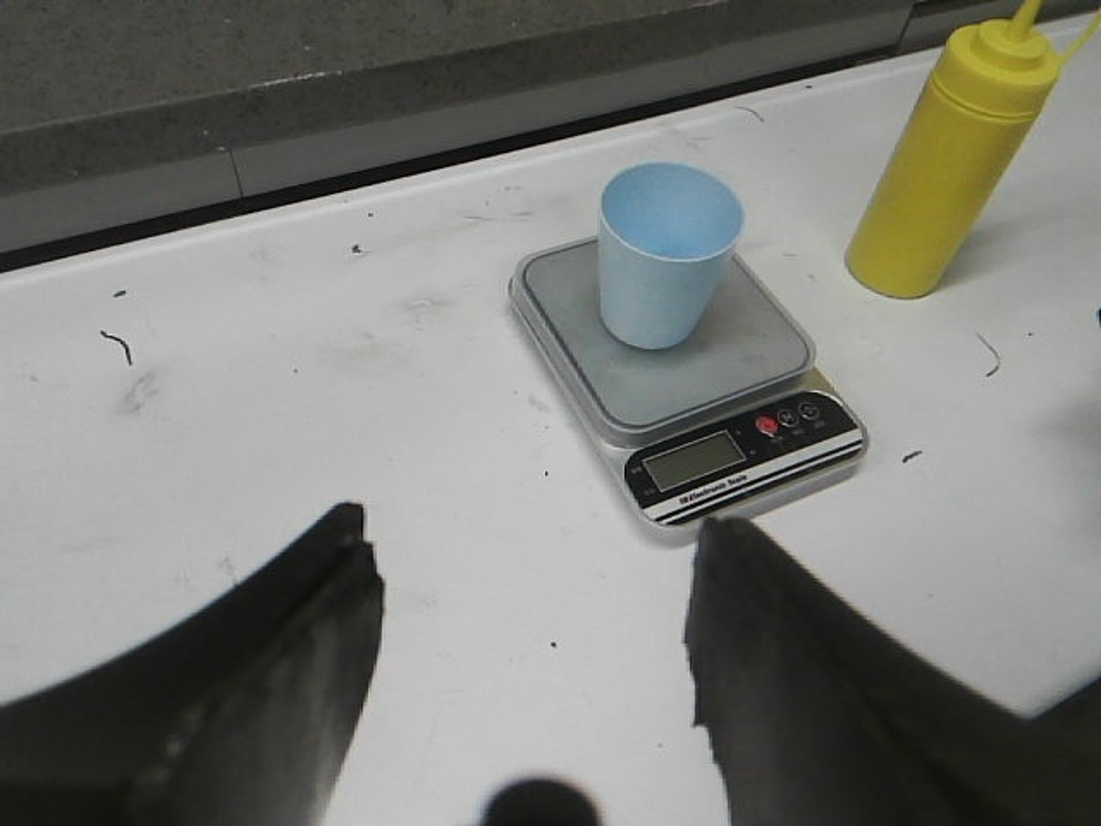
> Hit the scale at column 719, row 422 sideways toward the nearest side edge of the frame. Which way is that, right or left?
right
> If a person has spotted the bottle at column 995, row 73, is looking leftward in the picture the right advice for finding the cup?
yes
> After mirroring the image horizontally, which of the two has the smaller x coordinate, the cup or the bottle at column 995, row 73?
the bottle
